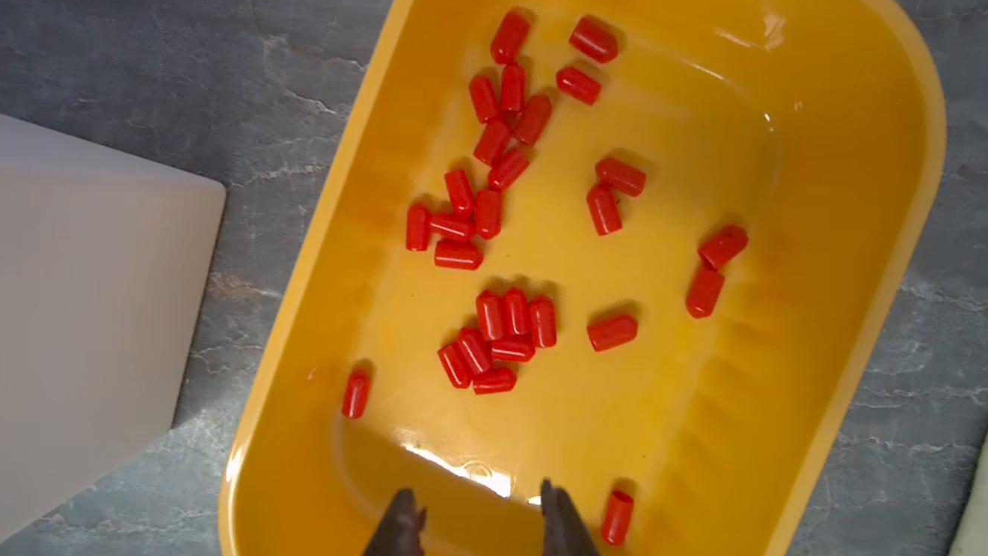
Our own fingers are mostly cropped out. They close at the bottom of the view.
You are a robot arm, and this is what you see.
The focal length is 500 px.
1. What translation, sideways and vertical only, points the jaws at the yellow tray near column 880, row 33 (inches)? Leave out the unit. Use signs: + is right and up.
[+4.6, +2.8]
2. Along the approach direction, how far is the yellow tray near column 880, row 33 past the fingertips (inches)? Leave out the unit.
3.8
